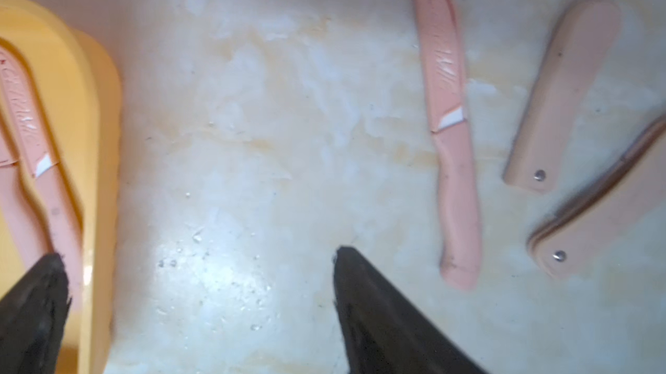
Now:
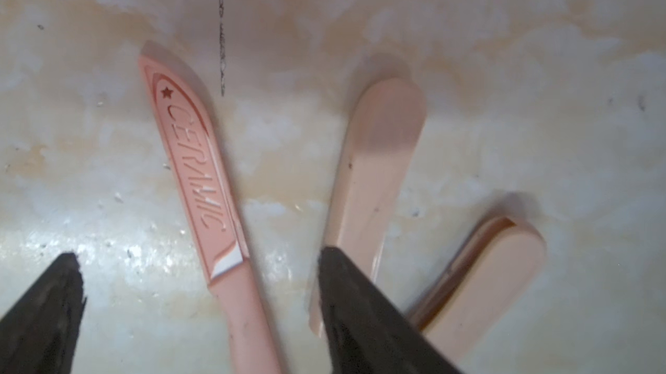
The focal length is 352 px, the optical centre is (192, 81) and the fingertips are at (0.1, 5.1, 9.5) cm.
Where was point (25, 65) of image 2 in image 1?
out of view
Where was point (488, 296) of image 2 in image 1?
[657, 178]
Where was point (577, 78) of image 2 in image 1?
out of view
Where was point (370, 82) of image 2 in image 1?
[575, 3]
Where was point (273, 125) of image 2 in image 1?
[497, 26]
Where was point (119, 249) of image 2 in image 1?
[365, 102]
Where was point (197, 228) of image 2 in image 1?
[431, 90]
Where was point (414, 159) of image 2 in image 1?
[603, 65]
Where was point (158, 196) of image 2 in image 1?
[403, 66]
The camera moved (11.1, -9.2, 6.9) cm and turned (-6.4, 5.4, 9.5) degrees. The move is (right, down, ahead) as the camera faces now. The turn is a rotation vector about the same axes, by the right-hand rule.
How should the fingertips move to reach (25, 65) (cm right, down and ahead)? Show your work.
Match in image 1: out of view, so can't triangulate
Depth ~ 13.2 cm
Right of the camera = (x - centre x) * depth / focal length = (25 - 192) * 13.2 / 352 = -6.3 cm
Down from the camera = (y - centre y) * depth / focal length = (65 - 81) * 13.2 / 352 = -0.6 cm
Offset = (right, down, depth) - fingertips = (-6.3, -0.6, 13.2) - (0.1, 5.1, 9.5) = (-6.4, -5.7, 3.7) cm
Would the fingertips close on that exact spot? no
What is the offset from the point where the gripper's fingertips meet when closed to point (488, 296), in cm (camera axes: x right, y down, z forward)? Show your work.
Match in image 1: (657, 178)
Lens distortion: small
With the camera's turn undone = (657, 178) rotated by (6.4, -5.4, -9.5) degrees = (577, 63)
Disparity in y = 63 - 296 = -233 px
Pixels from centre = 63 - 81 = -18 px
Depth = (focal length * move down - pixels from centre * move ahead) / disparity = (352 * (-9.2) - (-18) * 6.9) / (-233) = (-3238.4 - (-124.2)) / (-233) = -3114.2 / (-233) = 13.4 cm
Right of the camera ~ 11.3 cm
Down from the camera ~ 7.7 cm
Offset = (right, down, depth) - fingertips = (11.3, 7.7, 13.4) - (0.1, 5.1, 9.5) = (11.2, 2.6, 3.9) cm
Would the fingertips close on that exact spot? no
